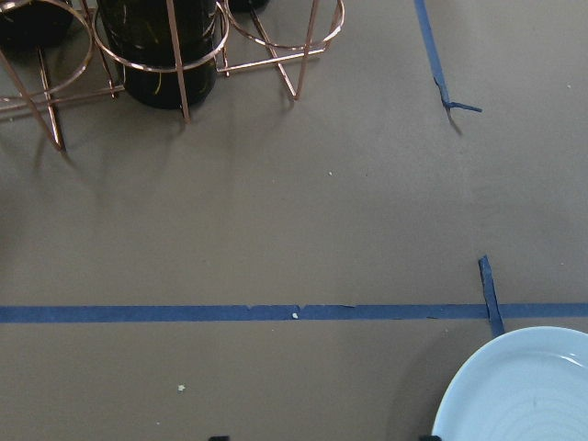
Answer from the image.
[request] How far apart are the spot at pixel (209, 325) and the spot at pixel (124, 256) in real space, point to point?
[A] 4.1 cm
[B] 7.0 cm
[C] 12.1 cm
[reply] B
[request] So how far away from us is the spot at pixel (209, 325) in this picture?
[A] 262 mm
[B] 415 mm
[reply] A
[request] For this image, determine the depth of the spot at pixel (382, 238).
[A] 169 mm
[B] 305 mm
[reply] B
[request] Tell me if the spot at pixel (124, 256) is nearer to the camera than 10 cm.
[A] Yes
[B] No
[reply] B
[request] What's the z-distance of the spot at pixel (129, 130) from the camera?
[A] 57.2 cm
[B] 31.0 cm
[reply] B
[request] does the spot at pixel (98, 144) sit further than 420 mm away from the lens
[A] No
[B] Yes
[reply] A
